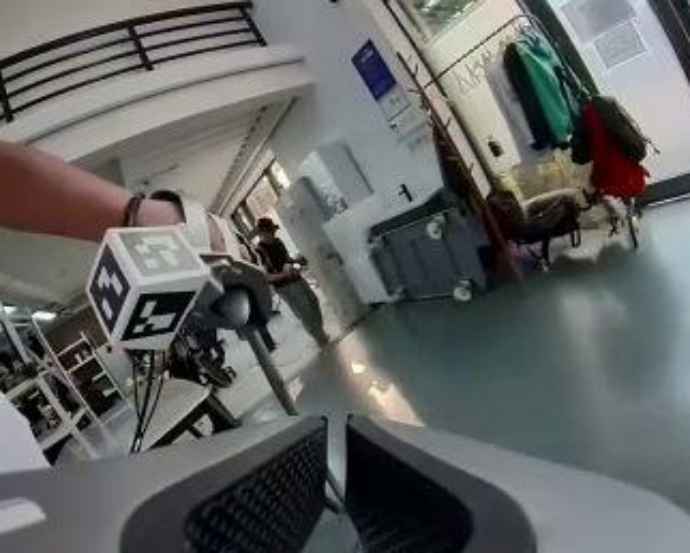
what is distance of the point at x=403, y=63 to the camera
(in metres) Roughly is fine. 1.7
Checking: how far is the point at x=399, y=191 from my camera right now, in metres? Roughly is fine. 2.8
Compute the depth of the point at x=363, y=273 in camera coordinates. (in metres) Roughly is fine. 3.1
